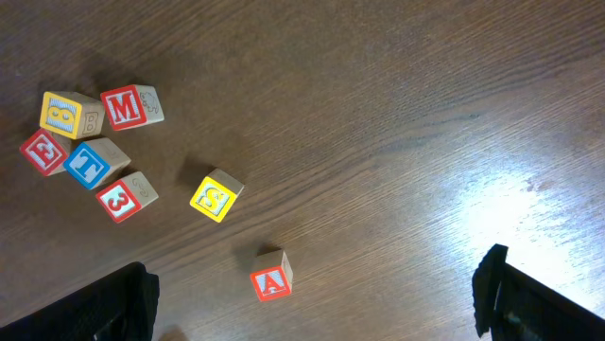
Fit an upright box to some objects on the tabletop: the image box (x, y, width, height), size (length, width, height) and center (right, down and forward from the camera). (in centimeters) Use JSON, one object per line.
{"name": "red letter block", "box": [100, 85, 64, 46], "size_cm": [3.5, 3.2, 3.1], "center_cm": [-13.8, -5.3, 25.5]}
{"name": "yellow letter block", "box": [190, 170, 54, 53], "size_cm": [3.5, 3.1, 3.1], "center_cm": [-7.3, 1.9, 27.0]}
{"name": "red letter block", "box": [251, 250, 42, 51], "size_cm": [3.3, 3.2, 3.1], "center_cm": [-2.7, 9.6, 28.8]}

